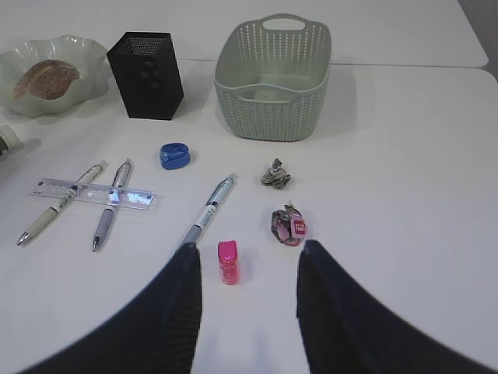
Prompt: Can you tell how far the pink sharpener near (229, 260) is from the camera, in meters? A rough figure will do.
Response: 0.37 meters

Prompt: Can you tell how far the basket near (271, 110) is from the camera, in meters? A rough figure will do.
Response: 0.50 meters

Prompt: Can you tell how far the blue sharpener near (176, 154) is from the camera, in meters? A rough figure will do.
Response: 0.51 meters

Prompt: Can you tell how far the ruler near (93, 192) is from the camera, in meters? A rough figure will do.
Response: 0.49 meters

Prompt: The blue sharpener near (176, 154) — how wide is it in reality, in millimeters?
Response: 40 millimeters

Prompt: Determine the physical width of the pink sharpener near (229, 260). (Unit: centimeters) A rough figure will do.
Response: 2 centimeters

